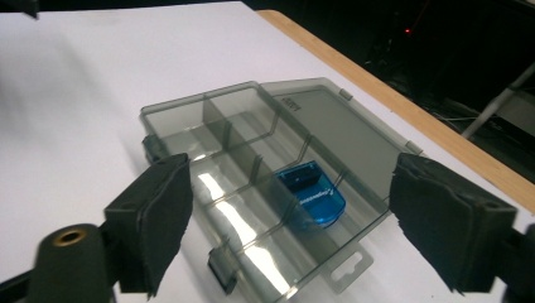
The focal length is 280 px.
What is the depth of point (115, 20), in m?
0.426
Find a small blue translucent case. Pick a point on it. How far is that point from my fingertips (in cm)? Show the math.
Where the fingertips would meet: pixel (288, 167), depth ≈ 11.2 cm
Small blue translucent case: pixel (303, 178), depth ≈ 25.5 cm
Ahead = object depth − fingertip depth = 25.5 − 11.2 = 14.3 cm
Right of the fingertips ≈ 2.5 cm
Down from the fingertips ≈ 1.9 cm
Straight-line distance = √(ahead² + right² + down²) = √(14.3² + 2.5² + 1.9²) = 14.6 cm
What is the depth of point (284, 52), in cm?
46.7
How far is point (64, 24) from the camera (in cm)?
39.0
